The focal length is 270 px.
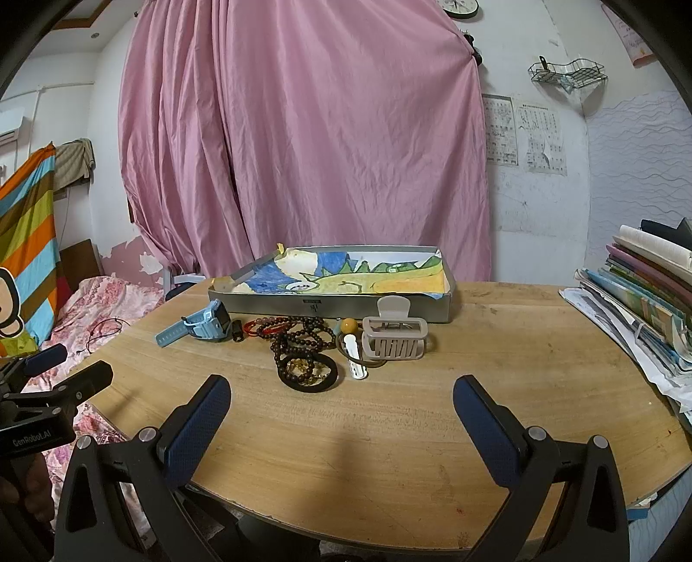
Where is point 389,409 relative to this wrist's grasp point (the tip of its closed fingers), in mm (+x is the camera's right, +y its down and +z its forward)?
(36, 47, 64)

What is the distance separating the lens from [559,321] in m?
0.265

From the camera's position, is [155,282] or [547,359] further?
[155,282]

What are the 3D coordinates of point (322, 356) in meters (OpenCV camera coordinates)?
(-0.018, 0.051, 0.247)

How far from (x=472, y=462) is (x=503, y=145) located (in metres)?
1.021

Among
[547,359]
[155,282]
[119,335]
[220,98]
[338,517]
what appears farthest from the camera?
[155,282]

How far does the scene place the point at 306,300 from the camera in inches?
12.79

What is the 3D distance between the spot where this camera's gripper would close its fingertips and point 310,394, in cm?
10.1

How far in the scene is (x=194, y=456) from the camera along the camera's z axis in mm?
67

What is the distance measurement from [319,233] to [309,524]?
98.7 cm

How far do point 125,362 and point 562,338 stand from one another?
0.556 metres

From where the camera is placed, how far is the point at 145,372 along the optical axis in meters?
0.248

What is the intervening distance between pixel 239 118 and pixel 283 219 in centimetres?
46.4

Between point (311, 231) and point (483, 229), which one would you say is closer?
point (483, 229)

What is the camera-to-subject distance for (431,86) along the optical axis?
63.2 centimetres

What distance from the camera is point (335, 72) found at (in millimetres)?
700

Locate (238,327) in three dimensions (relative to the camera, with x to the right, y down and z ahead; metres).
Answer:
(-0.135, 0.033, 0.329)

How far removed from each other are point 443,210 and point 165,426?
0.934 meters

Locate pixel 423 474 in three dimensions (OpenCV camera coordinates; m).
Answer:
(0.051, 0.109, 0.136)

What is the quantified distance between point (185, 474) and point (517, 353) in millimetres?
285

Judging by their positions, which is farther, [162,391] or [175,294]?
[175,294]

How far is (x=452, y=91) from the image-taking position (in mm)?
626

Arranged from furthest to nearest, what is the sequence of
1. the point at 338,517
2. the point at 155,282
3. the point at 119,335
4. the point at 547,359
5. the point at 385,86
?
the point at 155,282
the point at 385,86
the point at 119,335
the point at 547,359
the point at 338,517

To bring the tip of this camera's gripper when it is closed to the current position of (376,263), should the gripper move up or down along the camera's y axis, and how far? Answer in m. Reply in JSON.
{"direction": "up", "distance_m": 0.111}

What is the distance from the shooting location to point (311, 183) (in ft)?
3.075

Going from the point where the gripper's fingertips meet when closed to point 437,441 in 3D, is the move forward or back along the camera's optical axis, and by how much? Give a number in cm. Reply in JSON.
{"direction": "forward", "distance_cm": 2.9}

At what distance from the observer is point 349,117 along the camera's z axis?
0.772m
